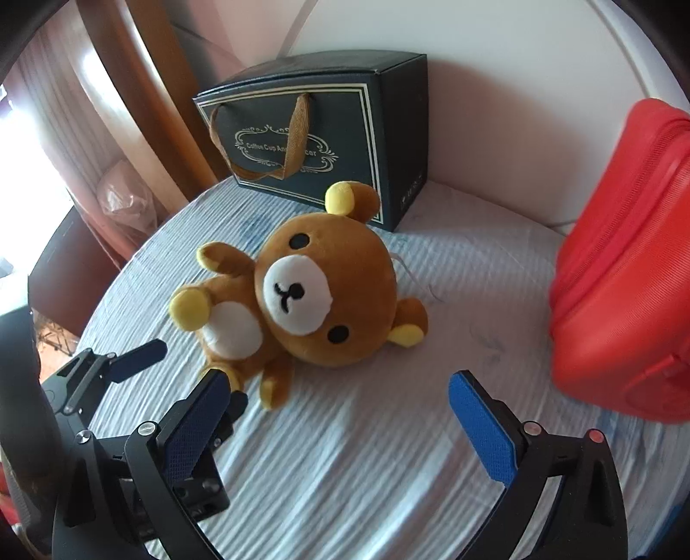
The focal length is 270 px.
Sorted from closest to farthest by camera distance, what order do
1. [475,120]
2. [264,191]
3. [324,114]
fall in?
[324,114]
[475,120]
[264,191]

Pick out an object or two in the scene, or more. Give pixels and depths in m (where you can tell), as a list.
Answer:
- striped tablecloth [388, 474]: 0.171 m
- red hard case [625, 280]
- brown plush bear [319, 297]: 0.156 m
- black gift box [311, 142]: 0.226 m

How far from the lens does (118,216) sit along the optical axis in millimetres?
767

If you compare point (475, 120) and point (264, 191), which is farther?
point (264, 191)

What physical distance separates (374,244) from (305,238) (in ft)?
0.153

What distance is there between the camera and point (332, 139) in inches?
8.26

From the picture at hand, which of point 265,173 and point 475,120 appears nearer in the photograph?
point 475,120

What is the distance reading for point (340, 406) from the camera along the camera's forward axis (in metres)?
0.206

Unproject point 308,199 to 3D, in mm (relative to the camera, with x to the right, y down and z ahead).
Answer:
(-41, -118, 317)

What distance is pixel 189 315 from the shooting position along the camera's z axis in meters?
0.154

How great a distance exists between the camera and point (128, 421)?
0.734 feet

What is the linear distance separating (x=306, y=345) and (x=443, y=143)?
0.899ft

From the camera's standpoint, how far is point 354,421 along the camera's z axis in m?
0.198

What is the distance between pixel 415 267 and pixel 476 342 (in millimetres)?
95

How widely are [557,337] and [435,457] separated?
133 mm

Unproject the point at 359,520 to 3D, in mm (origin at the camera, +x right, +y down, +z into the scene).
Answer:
(15, 181, 154)

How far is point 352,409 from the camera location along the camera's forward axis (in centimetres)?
20.4

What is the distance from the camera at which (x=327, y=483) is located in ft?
0.574
